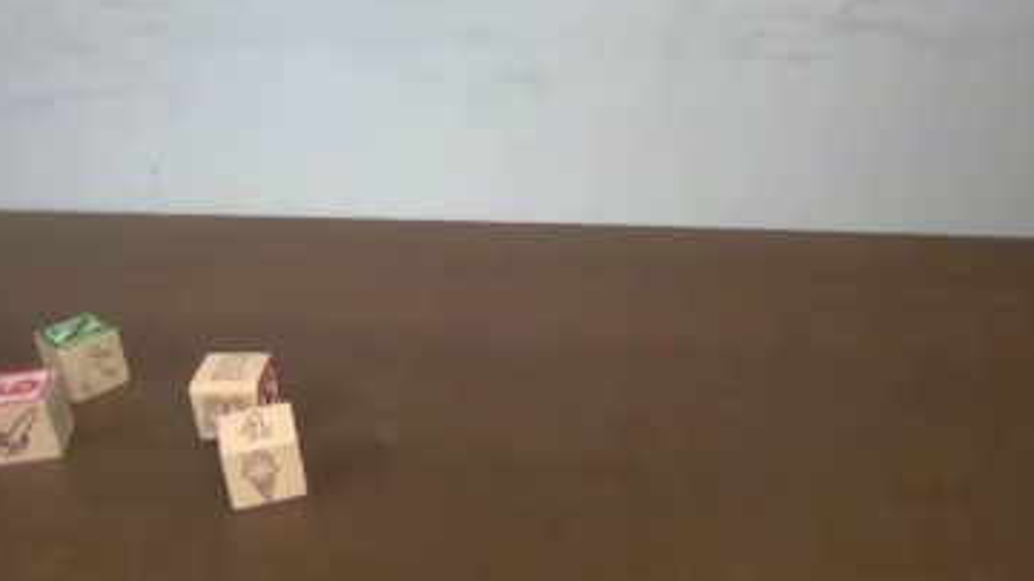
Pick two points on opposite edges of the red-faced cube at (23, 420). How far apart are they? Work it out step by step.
True size: about 3.8 cm
Edge pixels: (16, 373), (30, 458)
Size in pixels = sqrt((30 - 16)^2 + (458 - 373)^2) = 86 px
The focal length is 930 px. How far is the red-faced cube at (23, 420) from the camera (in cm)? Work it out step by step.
Distance = focal length * true size / size in pixels = 930 * 3.8 / 86 = 41.1 cm
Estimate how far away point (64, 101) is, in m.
0.639
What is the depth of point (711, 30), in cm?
56.7
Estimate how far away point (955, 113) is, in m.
0.574
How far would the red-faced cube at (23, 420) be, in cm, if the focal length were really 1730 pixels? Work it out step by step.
Distance = focal length * true size / size in pixels = 1730 * 3.8 / 86 = 76.4 cm
